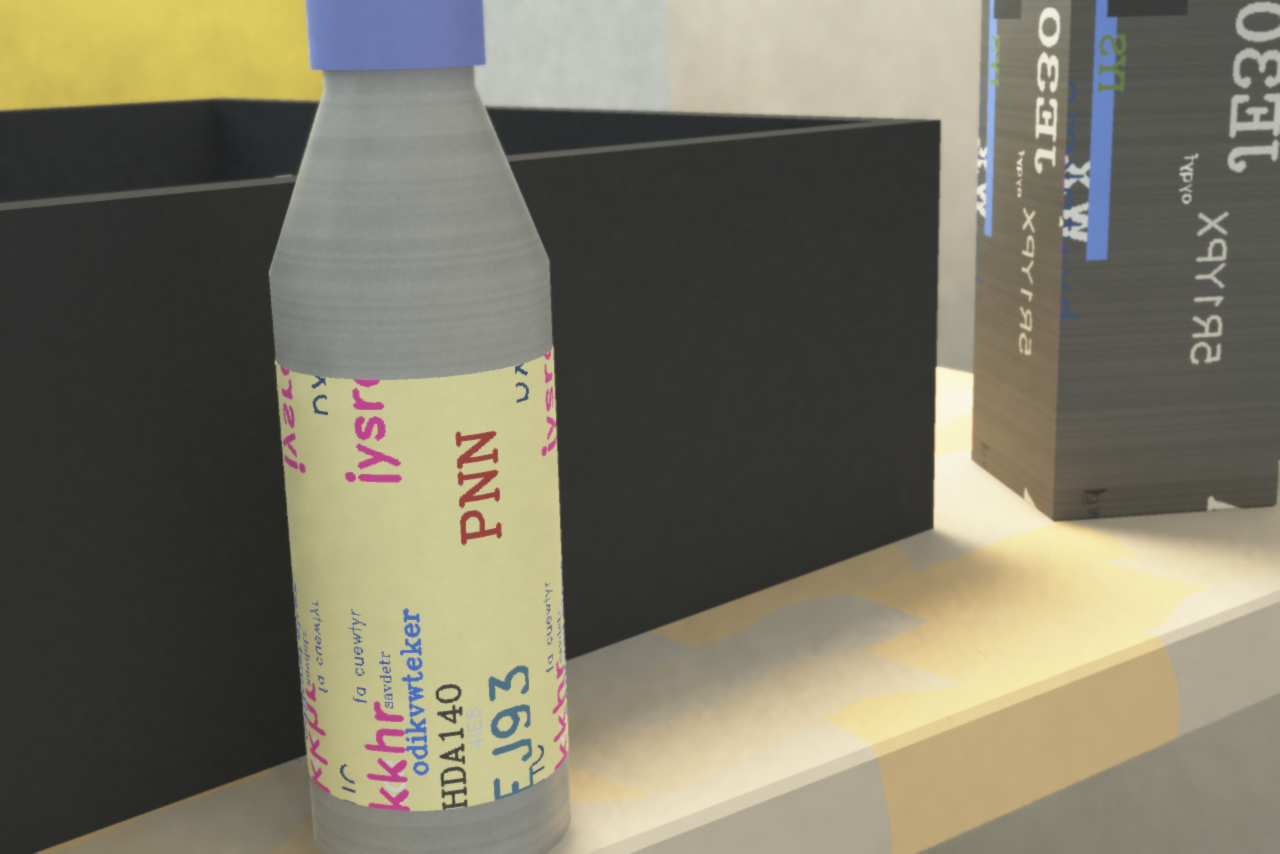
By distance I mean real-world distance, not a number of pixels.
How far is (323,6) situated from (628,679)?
0.178 m

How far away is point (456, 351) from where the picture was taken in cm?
27.4

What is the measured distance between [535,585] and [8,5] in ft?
2.810

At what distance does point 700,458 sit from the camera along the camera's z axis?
0.419 metres

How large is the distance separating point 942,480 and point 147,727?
29.7 centimetres

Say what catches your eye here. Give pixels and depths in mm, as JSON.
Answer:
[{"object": "bottle", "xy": [420, 451], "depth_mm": 276}]

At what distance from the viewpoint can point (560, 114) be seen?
563 mm

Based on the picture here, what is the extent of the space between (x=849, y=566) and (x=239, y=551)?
190 millimetres

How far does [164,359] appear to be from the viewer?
31.4 centimetres

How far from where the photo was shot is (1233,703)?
427 mm

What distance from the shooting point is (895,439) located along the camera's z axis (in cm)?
47.4

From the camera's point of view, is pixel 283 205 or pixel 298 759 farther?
pixel 298 759

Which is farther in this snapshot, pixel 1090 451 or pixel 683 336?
pixel 1090 451

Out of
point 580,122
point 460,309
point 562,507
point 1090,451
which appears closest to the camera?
point 460,309

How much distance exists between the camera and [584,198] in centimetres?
37.9

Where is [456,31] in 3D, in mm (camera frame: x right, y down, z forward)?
(-30, -65, 274)

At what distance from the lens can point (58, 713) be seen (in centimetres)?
31.0

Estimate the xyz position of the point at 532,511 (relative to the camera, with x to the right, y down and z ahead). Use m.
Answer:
(-0.019, 0.015, 0.290)
